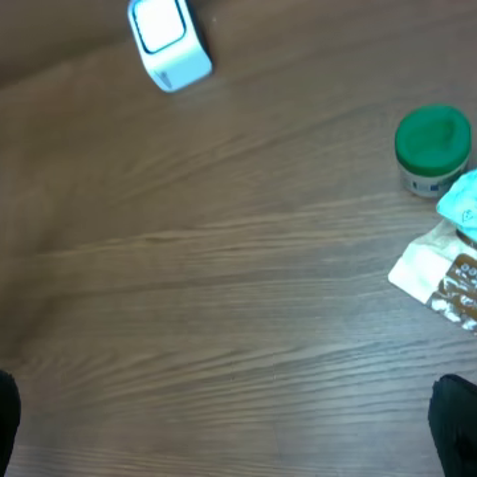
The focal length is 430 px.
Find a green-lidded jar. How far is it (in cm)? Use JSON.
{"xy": [435, 131], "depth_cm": 39.3}
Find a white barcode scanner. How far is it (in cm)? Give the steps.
Pixel: (175, 60)
Edges: (139, 51), (194, 28)
Apparent span = √((194 − 139)² + (51 − 28)²) = 60 px
Actual span ≈ 8.8 cm
Depth = focal length × actual span / apparent span = 430 × 8.8 / 60 = 63.1 cm
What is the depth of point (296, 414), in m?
0.46
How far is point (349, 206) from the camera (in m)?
0.49
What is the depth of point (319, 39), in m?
0.57
